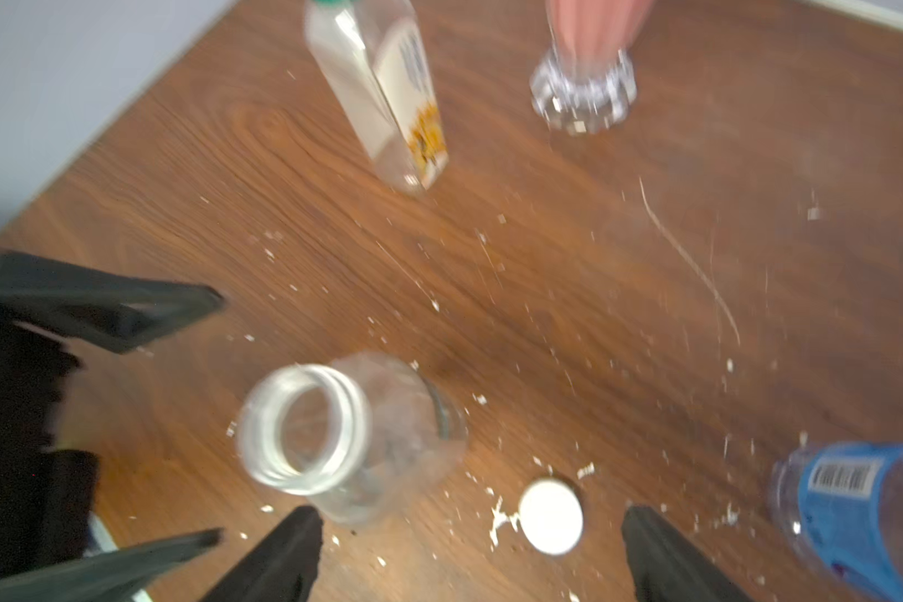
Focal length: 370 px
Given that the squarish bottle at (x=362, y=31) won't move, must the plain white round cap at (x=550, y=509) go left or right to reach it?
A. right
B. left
B

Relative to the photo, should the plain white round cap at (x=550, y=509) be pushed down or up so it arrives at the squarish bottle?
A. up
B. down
A

